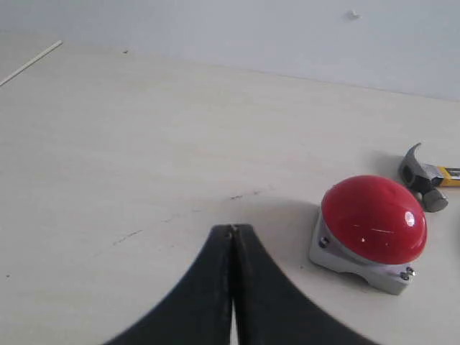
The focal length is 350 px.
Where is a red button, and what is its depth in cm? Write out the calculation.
Pixel: (373, 218)
Endpoints: (355, 274), (389, 179)
Size in pixels = √((389 − 355)² + (274 − 179)²) = 101 px
True size ≈ 8.6 cm
Distance from the camera = focal length × true size ÷ size in pixels = 350 × 8.6 ÷ 101 = 29.8 cm
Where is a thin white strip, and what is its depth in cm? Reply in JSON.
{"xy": [28, 63], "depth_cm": 59.0}
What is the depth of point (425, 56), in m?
0.636
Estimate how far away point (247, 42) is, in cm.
65.5
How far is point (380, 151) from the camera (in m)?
0.498
